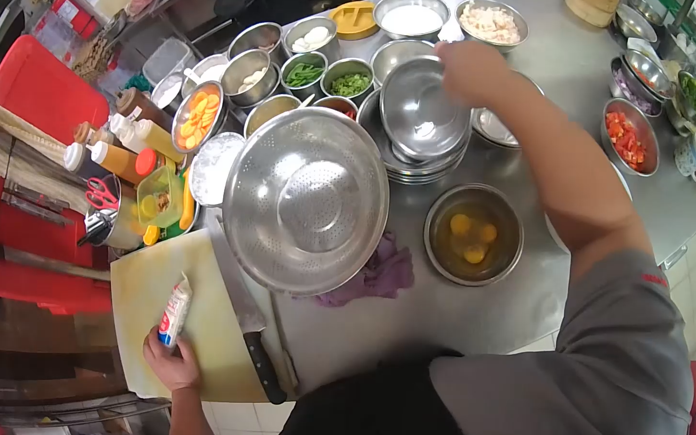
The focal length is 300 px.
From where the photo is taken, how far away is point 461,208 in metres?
0.465

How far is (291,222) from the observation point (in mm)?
484

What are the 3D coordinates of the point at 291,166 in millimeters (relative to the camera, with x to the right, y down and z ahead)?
(-94, -85, 484)

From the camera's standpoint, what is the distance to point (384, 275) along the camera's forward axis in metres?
0.456

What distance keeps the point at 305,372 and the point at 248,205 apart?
0.308 meters

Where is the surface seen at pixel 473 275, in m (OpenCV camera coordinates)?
(0.191, 0.090, 0.419)

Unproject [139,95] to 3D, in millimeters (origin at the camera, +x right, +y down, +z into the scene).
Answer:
(-454, -257, 484)

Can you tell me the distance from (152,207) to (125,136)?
177mm

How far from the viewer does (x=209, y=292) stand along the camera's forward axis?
0.495 meters

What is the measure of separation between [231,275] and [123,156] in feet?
1.282

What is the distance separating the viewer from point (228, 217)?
1.444 feet

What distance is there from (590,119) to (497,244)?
417 millimetres

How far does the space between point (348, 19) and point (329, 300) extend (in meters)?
0.654

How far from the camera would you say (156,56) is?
1307 mm

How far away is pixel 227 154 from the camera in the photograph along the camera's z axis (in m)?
0.548

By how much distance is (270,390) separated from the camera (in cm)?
41.5

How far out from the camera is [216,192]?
1.796 feet

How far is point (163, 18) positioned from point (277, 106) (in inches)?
54.14
